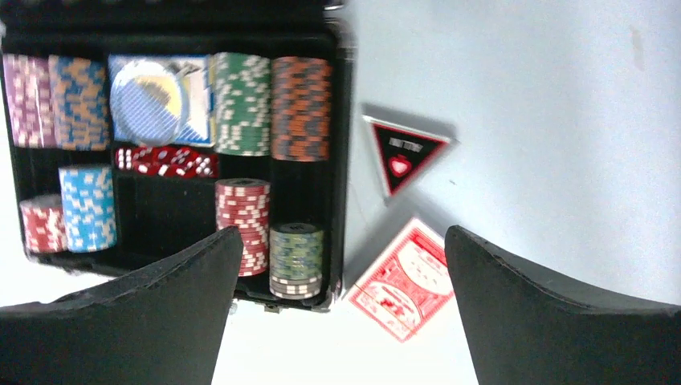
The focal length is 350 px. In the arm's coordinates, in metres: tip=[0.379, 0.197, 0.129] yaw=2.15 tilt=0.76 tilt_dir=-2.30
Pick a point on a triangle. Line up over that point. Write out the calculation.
Triangle: pixel (402, 153)
Spot straight below the gripper: (382, 192)
Error right in the picture ≈ 0.015 m
Error up in the picture ≈ 0.030 m
Picture right, in the arm's axes = (cos(yaw), sin(yaw)) = (cos(2.15), sin(2.15)) = (-0.547, 0.837)
Picture up, in the arm's axes = (-sin(yaw), cos(yaw)) = (-0.837, -0.547)
Move = error right · picture right + error up · picture up = 0.015 · (-0.547, 0.837) + 0.030 · (-0.837, -0.547) = (-0.033, -0.004) m
New position = tip + move = (0.379, 0.197) + (-0.033, -0.004) = (0.346, 0.193) m
Length of the move = √((-0.033)² + (-0.004)²) = 0.033 m
Lined up to begin with (within 0.02 m)? 0.033 ≥ 0.02, so no
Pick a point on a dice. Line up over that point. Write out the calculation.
Dice: pixel (164, 160)
Spot straight below the gripper: (382, 192)
Error right in the picture ≈ -0.172 m
Error up in the picture ≈ 0.025 m
Picture right, in the arm's axes = (cos(yaw), sin(yaw)) = (cos(2.15), sin(2.15)) = (-0.547, 0.837)
Picture up, in the arm's axes = (-sin(yaw), cos(yaw)) = (-0.837, -0.547)
Move = error right · picture right + error up · picture up = -0.172 · (-0.547, 0.837) + 0.025 · (-0.837, -0.547) = (0.073, -0.158) m
New position = tip + move = (0.379, 0.197) + (0.073, -0.158) = (0.452, 0.039) m
Length of the move = √(0.073² + (-0.158)²) = 0.174 m
Lined up to begin with (within 0.02 m)? 0.174 ≥ 0.02, so no
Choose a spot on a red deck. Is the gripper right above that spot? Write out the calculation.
Red deck: pixel (405, 277)
Spot straight below the gripper: (382, 192)
Error right in the picture ≈ 0.020 m
Error up in the picture ≈ -0.061 m
Picture right, in the arm's axes = (cos(yaw), sin(yaw)) = (cos(2.15), sin(2.15)) = (-0.547, 0.837)
Picture up, in the arm's axes = (-sin(yaw), cos(yaw)) = (-0.837, -0.547)
Move = error right · picture right + error up · picture up = 0.020 · (-0.547, 0.837) + (-0.061) · (-0.837, -0.547) = (0.040, 0.050) m
New position = tip + move = (0.379, 0.197) + (0.040, 0.050) = (0.419, 0.247) m
Length of the move = √(0.040² + 0.050²) = 0.064 m
Lined up (within 0.02 m)? 0.064 ≥ 0.02, so no
